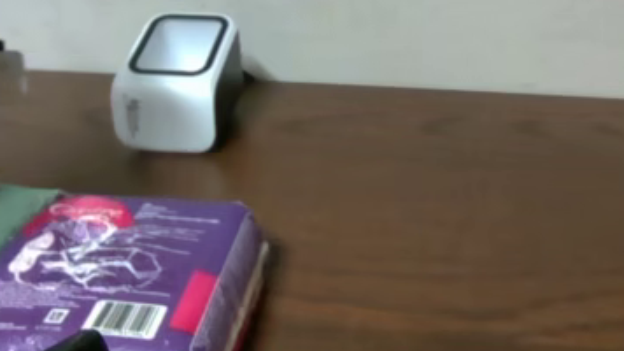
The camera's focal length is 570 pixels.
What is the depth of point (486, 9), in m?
0.544
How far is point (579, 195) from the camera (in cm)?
43.1
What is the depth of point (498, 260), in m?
0.367
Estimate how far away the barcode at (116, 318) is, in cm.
25.7
